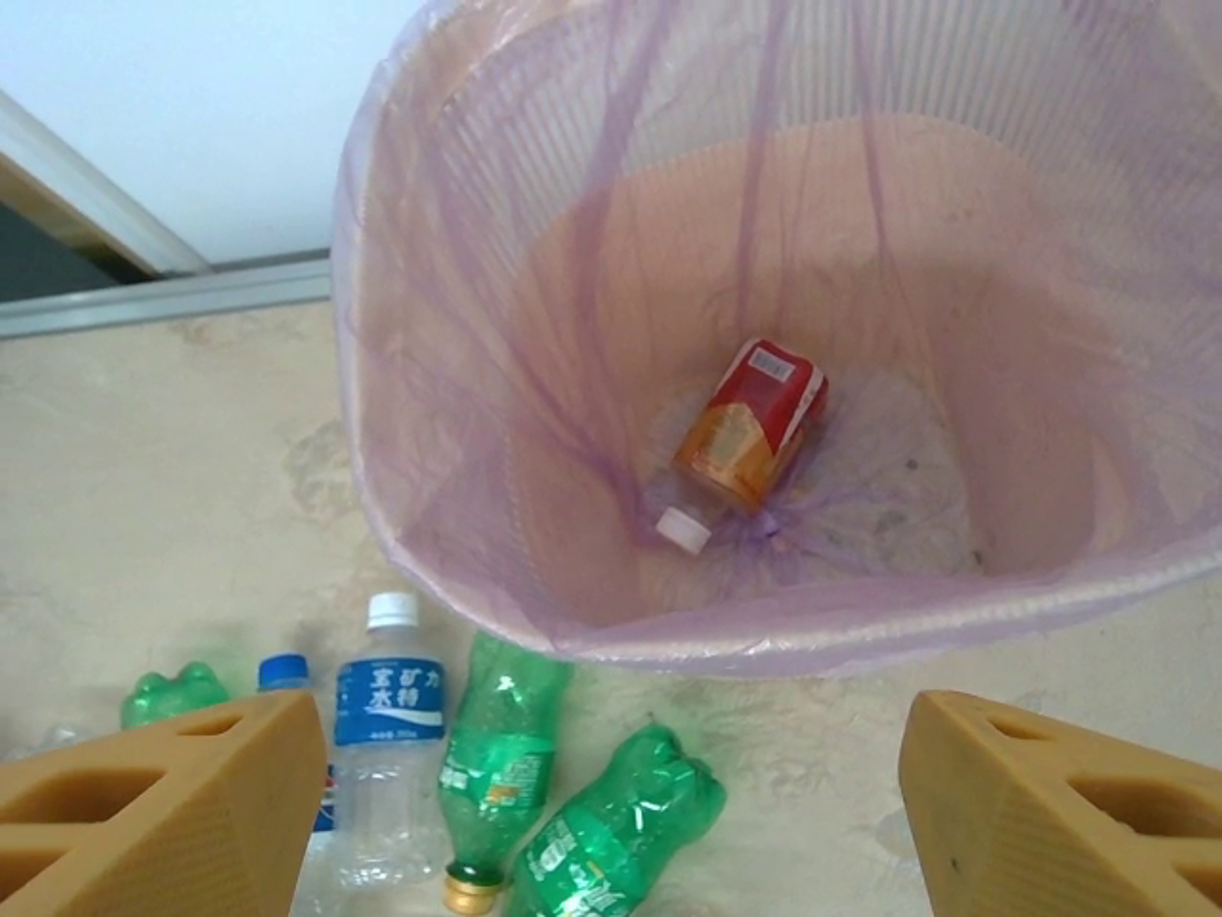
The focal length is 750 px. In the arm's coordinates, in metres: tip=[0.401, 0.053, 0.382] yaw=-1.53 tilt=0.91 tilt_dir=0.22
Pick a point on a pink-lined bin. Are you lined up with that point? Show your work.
Pink-lined bin: pixel (764, 640)
Going straight down, the gripper lands at: (764, 779)
Error right in the image ≈ 0.017 m
Error up in the image ≈ 0.021 m
Image right, in the arm's axes = (cos(yaw), sin(yaw)) = (cos(-1.53), sin(-1.53)) = (0.041, -0.999)
Image up, in the arm's axes = (-sin(yaw), cos(yaw)) = (0.999, 0.041)
Move = error right · image right + error up · image up = 0.017 · (0.041, -0.999) + 0.021 · (0.999, 0.041) = (0.022, -0.016) m
New position = tip + move = (0.401, 0.053) + (0.022, -0.016) = (0.423, 0.037) m
Distance to move = √(0.022² + (-0.016)²) = 0.027 m
Lined up (within 0.02 m)? 0.027 ≥ 0.02, so no
